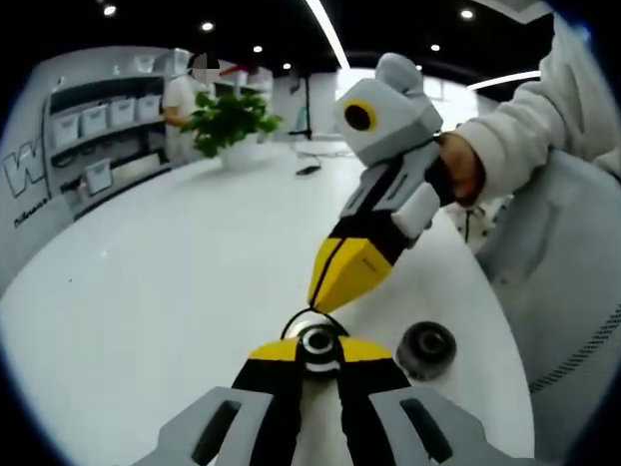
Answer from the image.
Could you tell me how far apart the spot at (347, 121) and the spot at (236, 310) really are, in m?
approx 0.180 m
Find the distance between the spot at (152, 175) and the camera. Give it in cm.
Depth: 182.8 cm.
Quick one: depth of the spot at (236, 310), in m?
Approximately 0.166 m.
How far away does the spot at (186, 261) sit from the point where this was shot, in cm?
That's 22.9 cm.
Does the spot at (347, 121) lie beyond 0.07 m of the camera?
Yep
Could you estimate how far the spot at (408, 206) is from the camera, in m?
The depth is 0.109 m.
